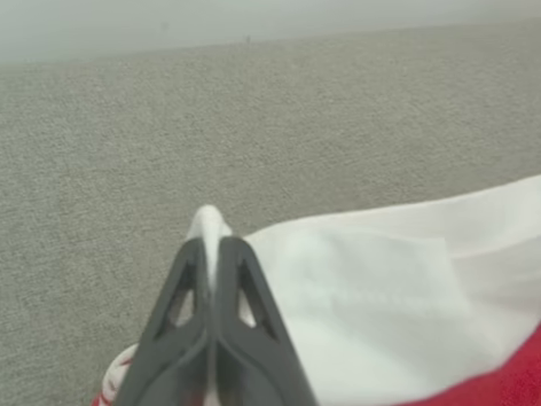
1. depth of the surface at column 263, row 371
7.3 cm.
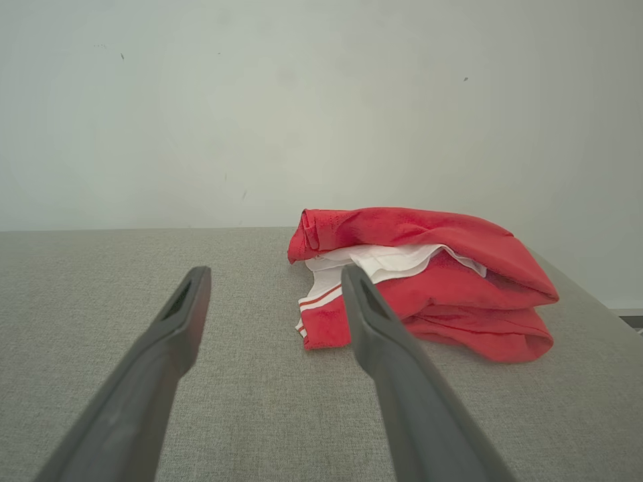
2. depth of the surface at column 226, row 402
22.0 cm.
